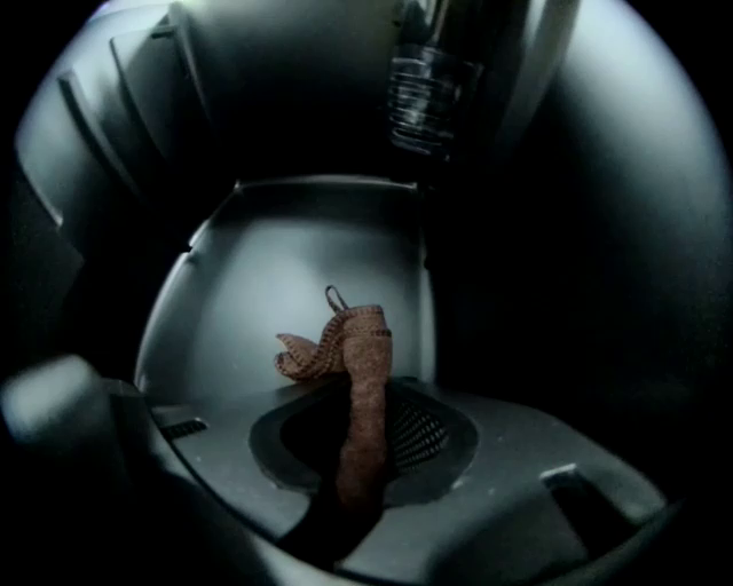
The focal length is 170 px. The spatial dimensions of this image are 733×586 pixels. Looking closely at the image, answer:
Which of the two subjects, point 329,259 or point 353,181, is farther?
point 353,181

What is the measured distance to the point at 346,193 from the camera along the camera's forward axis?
0.669 ft

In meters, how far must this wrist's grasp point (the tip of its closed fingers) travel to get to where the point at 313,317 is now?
0.058

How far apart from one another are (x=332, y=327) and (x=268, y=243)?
13.1 cm

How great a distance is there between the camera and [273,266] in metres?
0.159

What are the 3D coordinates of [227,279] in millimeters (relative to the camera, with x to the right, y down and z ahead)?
(-144, -9, 150)

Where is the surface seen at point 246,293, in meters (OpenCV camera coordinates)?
(-0.115, 0.005, 0.145)

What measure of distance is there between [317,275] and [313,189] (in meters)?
0.134

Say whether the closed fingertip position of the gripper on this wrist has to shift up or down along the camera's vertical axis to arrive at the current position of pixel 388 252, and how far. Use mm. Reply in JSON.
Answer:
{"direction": "up", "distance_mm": 89}

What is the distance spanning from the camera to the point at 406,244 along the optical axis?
0.568 ft

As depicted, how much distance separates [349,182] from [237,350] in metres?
0.235

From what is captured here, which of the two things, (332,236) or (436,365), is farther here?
(332,236)

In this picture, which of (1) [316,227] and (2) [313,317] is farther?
(1) [316,227]

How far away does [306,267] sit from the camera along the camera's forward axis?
159 mm

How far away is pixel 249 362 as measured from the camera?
121 millimetres

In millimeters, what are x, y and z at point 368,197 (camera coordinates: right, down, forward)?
(1, -115, 202)

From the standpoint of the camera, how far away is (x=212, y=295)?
14.2cm

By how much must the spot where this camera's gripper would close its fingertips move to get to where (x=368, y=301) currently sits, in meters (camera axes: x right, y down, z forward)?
(0.008, -0.042, 0.040)

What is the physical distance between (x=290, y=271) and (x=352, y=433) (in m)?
0.141

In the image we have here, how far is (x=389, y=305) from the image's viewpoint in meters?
0.146

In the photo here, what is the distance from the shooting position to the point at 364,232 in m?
0.178

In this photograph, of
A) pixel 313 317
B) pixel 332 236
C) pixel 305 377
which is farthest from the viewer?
pixel 332 236

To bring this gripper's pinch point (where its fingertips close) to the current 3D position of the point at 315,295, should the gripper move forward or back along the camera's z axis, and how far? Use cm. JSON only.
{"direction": "forward", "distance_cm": 4.1}

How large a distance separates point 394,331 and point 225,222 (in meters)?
0.248

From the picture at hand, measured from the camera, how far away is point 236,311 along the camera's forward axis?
13.7 cm

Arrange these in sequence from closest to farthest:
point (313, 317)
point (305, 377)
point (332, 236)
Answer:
point (305, 377)
point (313, 317)
point (332, 236)

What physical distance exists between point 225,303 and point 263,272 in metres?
0.050
